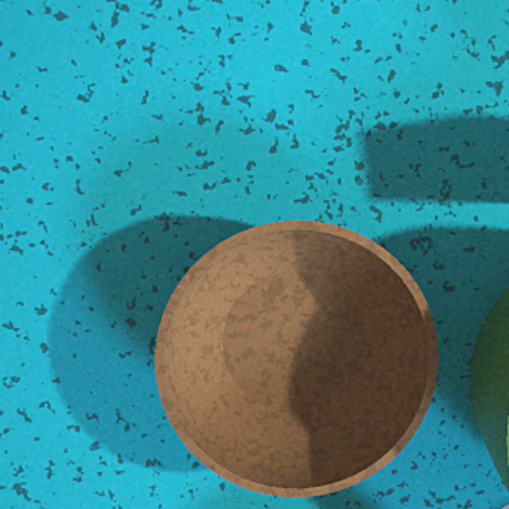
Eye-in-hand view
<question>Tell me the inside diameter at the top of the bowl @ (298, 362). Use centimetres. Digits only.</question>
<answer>9.8</answer>
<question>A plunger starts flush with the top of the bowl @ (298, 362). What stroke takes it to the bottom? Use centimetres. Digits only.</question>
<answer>3.3</answer>
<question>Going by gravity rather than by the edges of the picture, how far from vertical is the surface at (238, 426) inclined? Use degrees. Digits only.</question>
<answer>41</answer>
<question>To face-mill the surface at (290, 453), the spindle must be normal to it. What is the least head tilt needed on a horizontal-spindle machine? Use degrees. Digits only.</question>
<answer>34</answer>
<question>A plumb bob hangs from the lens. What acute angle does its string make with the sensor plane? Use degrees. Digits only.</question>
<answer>84</answer>
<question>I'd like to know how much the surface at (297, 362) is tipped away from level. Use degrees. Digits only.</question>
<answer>0</answer>
